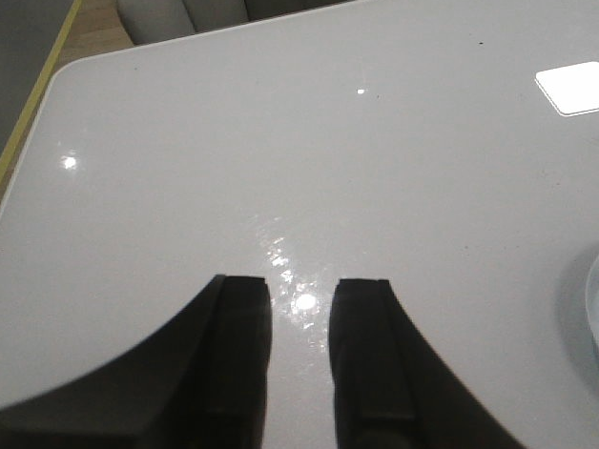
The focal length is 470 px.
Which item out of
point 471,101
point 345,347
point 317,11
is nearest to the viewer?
point 345,347

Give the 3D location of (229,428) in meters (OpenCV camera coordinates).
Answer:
(-0.011, 0.032, 0.076)

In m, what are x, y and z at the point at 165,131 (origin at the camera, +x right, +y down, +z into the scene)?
(-0.172, -0.120, 0.598)

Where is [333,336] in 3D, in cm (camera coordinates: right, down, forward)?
(0.8, 2.6, 10.9)

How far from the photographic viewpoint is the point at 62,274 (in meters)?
0.482

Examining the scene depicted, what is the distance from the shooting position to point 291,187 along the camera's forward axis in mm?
502

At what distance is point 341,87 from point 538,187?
0.873 ft

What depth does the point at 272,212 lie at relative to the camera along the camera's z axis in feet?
1.591

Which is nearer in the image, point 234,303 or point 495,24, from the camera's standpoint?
point 234,303

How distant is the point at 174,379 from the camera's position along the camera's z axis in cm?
7.1

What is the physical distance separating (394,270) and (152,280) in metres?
0.231

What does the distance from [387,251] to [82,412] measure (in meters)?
0.388

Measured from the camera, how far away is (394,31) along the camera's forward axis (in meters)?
0.649

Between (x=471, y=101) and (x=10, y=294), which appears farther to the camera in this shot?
(x=471, y=101)

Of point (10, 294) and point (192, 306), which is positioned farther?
point (10, 294)

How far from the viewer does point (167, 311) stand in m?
0.434

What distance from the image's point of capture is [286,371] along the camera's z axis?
0.381 metres

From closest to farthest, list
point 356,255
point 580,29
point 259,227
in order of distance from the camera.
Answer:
point 356,255
point 259,227
point 580,29

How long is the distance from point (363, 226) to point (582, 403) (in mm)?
219

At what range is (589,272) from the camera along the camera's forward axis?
0.373 m

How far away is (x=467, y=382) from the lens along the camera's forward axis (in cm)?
35.4

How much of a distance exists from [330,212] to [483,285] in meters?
0.157

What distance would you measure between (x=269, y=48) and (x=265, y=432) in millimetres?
522
